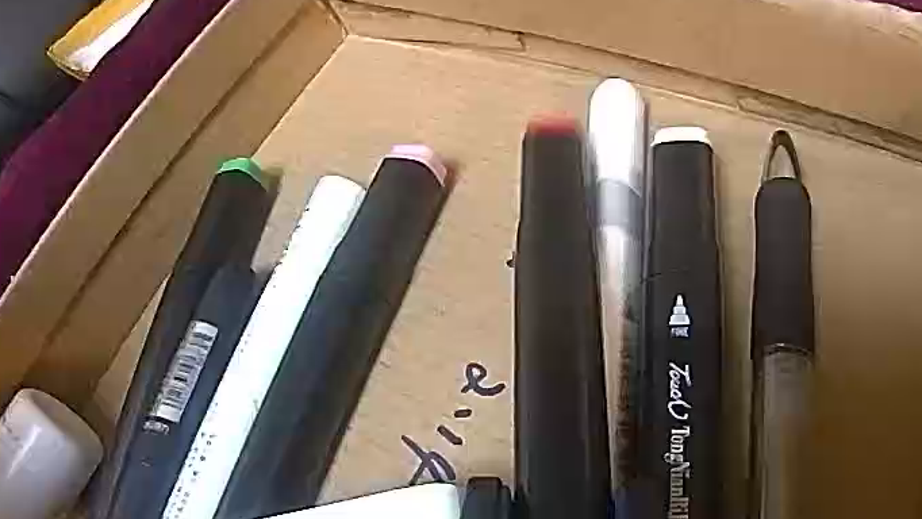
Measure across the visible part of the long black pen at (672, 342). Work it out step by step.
Physical span ≈ 1.5 cm
Opposite edges: (639, 342), (722, 343)
Span in pixels = sqrt((722 - 639)^2 + (343 - 342)^2) = 83 px
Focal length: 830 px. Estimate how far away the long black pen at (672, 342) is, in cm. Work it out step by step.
Distance from the camera = focal length * physical span / span in pixels = 830 * 1.5 / 83 = 15.0 cm
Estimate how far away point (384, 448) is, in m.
0.166
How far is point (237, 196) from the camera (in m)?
0.200
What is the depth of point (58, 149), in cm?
27.1
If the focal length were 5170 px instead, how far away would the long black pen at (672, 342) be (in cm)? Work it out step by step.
Distance from the camera = focal length * physical span / span in pixels = 5170 * 1.5 / 83 = 93.4 cm
